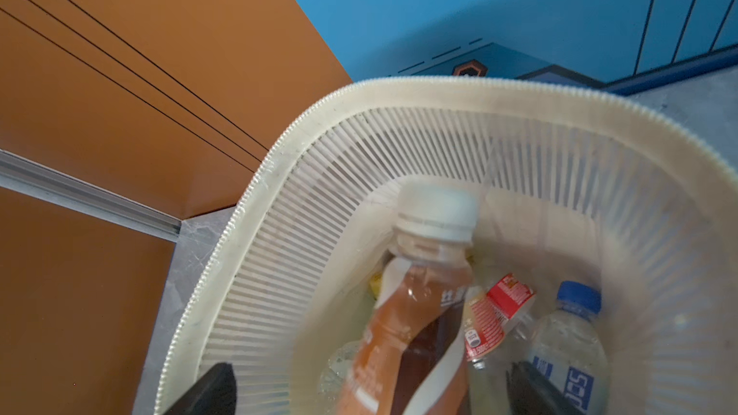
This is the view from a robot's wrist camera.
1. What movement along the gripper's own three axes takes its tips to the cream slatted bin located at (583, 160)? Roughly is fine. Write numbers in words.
Eleven centimetres right, three centimetres up, nine centimetres forward
